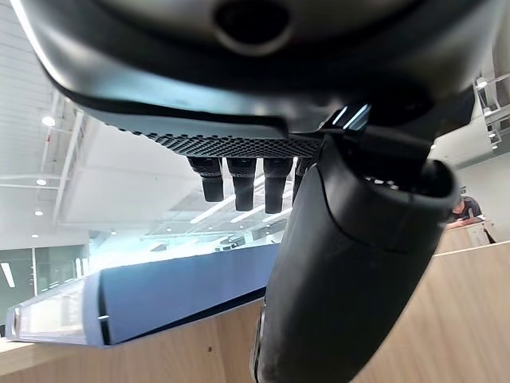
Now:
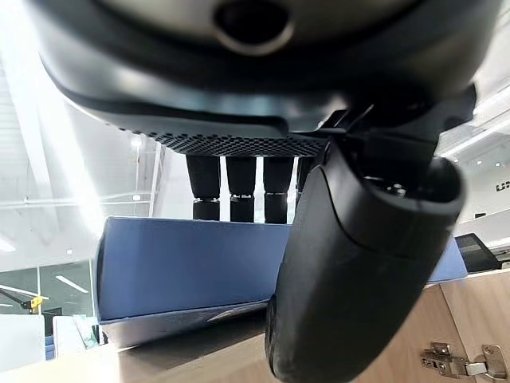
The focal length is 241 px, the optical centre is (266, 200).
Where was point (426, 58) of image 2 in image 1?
on the gripper
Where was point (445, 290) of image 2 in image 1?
hidden
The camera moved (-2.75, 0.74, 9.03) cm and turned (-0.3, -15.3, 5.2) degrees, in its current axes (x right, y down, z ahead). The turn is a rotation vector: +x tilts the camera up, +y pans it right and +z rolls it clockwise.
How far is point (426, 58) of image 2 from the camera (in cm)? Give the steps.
In image 1: it moves with the camera, so can't triangulate
Estimated depth: about 4.4 cm
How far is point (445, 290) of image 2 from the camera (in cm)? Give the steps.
In image 1: hidden, so can't triangulate
Estimated depth: about 33.0 cm
